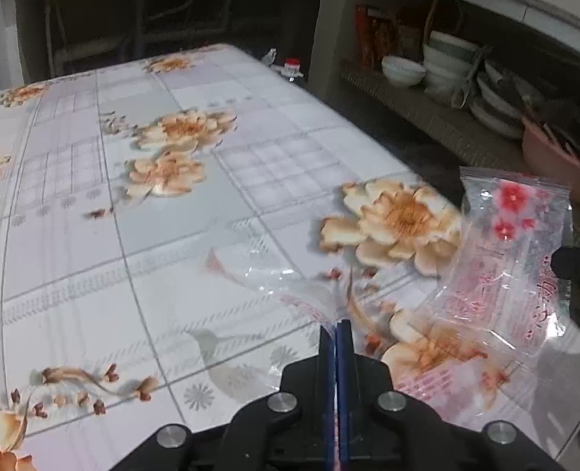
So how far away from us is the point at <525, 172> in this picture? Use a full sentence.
Relative to the camera, the point at <525, 172> sits at a depth of 601 mm.

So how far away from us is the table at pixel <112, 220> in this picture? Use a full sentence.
Relative to the camera, the table at pixel <112, 220> sits at a depth of 237 mm.

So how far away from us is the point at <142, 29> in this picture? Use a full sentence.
Relative to the camera, the point at <142, 29> sits at a depth of 1072 mm.

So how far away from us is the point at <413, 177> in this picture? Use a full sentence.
Relative to the camera, the point at <413, 177> sits at a depth of 312 mm.

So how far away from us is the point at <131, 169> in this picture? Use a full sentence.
Relative to the camera, the point at <131, 169> sits at a depth of 284 mm.

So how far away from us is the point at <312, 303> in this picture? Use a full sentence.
Relative to the camera, the point at <312, 303> sits at a depth of 201 mm.

